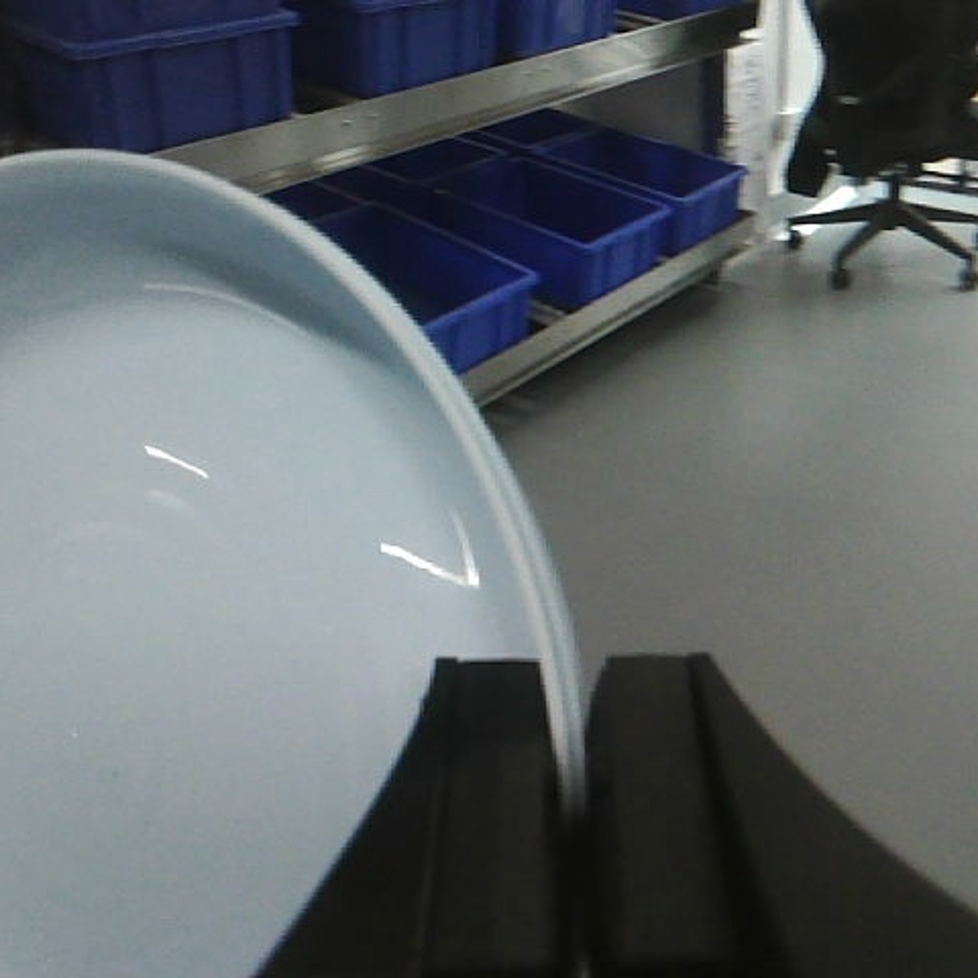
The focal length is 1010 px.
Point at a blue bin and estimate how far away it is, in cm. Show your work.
Position in the image: (557, 239)
Opposite edges: (440, 198), (649, 267)
Apparent size = √((649 − 440)² + (267 − 198)²) = 220 px
Actual size ≈ 58.8 cm
Depth = focal length × actual size / apparent size = 1010 × 58.8 / 220 = 269.9 cm
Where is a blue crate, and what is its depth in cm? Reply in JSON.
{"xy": [475, 324], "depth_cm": 216.7}
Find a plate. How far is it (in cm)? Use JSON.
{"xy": [216, 504], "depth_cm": 16.7}
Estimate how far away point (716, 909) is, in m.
0.079
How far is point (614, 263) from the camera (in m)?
2.606
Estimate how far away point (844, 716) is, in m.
1.481
